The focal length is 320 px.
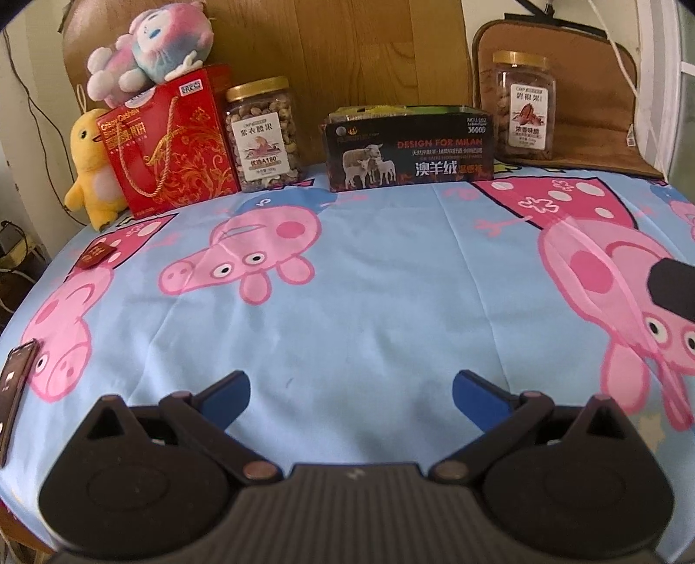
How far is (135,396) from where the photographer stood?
17.4 centimetres

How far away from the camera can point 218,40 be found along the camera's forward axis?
1.212 feet

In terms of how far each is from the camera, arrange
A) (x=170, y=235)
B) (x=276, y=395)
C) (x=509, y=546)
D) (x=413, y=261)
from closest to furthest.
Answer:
(x=509, y=546) < (x=276, y=395) < (x=413, y=261) < (x=170, y=235)

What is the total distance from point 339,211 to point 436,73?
0.33 metres

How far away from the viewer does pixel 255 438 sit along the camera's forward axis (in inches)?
5.99

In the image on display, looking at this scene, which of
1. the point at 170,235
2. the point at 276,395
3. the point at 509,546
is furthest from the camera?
the point at 170,235

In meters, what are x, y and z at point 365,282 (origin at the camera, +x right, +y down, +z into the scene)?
(0.007, -0.011, 0.230)

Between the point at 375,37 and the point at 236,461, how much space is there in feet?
1.81

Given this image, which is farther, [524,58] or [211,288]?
[524,58]

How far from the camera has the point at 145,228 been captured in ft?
1.28

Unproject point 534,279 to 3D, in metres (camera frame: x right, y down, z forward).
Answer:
(0.130, -0.014, 0.209)

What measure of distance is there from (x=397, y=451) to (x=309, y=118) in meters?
0.51

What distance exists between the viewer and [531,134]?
14.69 inches

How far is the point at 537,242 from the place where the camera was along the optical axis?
0.24 meters

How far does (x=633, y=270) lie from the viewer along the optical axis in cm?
19.9

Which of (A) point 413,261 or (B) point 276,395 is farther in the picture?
(A) point 413,261

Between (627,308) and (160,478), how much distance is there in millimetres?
269

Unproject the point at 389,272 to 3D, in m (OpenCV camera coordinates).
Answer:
(0.025, -0.019, 0.235)

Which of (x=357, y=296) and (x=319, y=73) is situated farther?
(x=319, y=73)

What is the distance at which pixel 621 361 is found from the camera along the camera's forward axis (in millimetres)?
148

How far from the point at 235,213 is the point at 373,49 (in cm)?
34.1

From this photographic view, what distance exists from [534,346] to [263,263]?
216mm

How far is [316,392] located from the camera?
0.555ft
